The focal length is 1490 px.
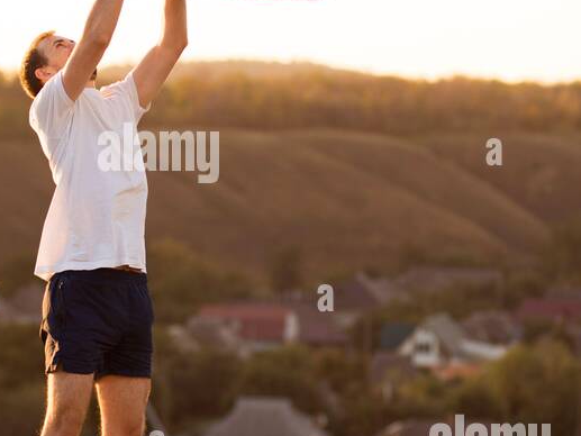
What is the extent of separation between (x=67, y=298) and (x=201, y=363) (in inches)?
1993

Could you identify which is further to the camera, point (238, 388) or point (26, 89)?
point (238, 388)

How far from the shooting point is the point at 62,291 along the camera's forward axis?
6.01 meters

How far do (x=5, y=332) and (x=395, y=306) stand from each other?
23.6m

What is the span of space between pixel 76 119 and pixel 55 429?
1275mm

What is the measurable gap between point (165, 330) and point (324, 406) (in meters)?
8.96

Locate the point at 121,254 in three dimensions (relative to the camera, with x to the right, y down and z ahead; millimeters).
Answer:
(-686, 149, 6031)

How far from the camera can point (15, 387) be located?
5338 cm

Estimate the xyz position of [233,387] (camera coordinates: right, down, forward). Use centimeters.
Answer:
(-216, 635, 5599)

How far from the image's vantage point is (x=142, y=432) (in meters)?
6.38

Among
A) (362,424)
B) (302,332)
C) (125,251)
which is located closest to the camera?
(125,251)

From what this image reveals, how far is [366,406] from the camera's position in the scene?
56094mm

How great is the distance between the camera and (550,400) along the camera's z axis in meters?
54.0

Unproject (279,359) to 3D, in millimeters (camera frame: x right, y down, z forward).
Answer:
(-455, 5543, 58739)

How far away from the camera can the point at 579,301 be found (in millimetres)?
74132

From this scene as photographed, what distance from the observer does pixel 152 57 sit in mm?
6482

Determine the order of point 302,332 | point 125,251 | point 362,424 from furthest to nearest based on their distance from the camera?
point 302,332, point 362,424, point 125,251

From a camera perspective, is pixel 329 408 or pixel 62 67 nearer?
pixel 62 67

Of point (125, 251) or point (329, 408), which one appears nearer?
point (125, 251)

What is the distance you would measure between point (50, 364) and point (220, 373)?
166 feet

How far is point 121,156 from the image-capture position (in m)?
6.06

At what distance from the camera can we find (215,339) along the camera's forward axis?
213 feet

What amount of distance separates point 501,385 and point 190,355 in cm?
1162
